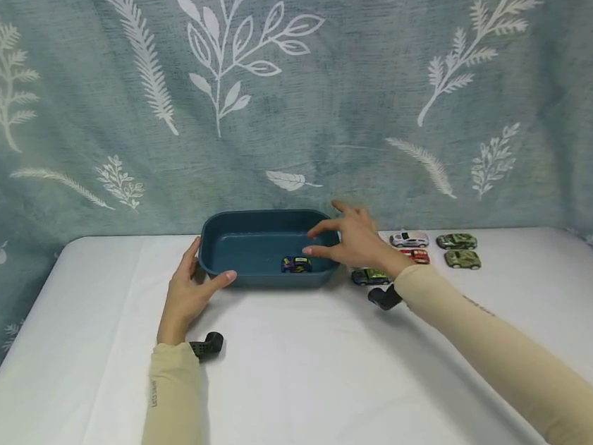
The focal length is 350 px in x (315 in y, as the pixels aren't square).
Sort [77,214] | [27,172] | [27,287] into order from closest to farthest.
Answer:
[27,172]
[27,287]
[77,214]

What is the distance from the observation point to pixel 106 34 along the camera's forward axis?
1.271 feet

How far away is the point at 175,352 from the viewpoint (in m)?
0.462

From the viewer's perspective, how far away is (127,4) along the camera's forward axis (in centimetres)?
35.1

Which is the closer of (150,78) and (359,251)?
(150,78)

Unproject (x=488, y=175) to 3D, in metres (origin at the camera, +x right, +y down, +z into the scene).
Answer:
(0.310, -0.087, 0.644)

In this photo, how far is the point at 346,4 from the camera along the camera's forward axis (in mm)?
394

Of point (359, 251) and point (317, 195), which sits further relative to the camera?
point (317, 195)

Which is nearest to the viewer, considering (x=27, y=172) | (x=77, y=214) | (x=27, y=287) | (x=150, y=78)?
(x=150, y=78)

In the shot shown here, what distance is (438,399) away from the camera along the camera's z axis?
1.708 ft

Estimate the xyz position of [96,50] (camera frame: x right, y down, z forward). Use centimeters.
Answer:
(-25.1, -24.3, 39.9)

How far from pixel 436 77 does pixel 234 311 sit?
0.476 m

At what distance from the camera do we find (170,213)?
2.124 ft

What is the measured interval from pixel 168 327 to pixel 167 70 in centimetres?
39.6

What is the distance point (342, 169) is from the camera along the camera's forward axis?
0.619m

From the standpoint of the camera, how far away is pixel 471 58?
48.4 centimetres

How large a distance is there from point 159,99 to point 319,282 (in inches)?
16.65

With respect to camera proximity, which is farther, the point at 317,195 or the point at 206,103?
the point at 317,195

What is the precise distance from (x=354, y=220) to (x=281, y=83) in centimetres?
25.4

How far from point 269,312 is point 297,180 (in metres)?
0.253

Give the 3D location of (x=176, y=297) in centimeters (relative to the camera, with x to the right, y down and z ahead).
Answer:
(-18.4, 13.0, 52.2)

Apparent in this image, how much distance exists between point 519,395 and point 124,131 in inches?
23.56

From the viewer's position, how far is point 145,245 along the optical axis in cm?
68.2
